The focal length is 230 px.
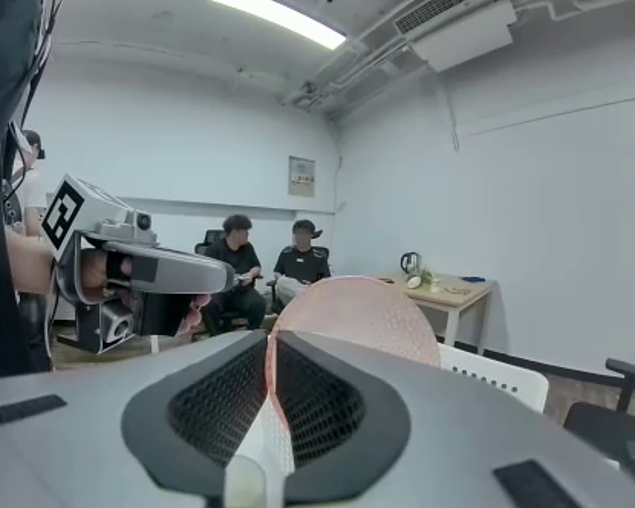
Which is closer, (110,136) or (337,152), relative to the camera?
(110,136)

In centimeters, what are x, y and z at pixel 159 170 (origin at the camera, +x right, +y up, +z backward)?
(-169.1, 87.0, -202.5)

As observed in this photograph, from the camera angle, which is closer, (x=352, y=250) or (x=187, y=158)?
(x=187, y=158)

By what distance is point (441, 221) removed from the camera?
244.4cm

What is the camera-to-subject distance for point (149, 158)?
1.929m

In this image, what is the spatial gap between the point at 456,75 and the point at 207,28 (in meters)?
2.799

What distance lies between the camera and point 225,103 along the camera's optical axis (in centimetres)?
235.8

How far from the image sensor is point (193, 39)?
5.306 feet

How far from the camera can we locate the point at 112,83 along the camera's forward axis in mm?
1486

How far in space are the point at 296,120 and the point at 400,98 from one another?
4.864ft

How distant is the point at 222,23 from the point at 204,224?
7.410 feet

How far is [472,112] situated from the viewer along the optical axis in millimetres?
2010

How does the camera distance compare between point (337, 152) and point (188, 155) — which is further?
point (337, 152)

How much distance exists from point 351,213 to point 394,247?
0.858 m

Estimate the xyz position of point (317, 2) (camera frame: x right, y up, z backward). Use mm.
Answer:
(130, 2388, -1480)

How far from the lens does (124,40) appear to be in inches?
48.29

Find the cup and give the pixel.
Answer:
[361,319]

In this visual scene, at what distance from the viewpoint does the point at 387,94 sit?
2698 millimetres
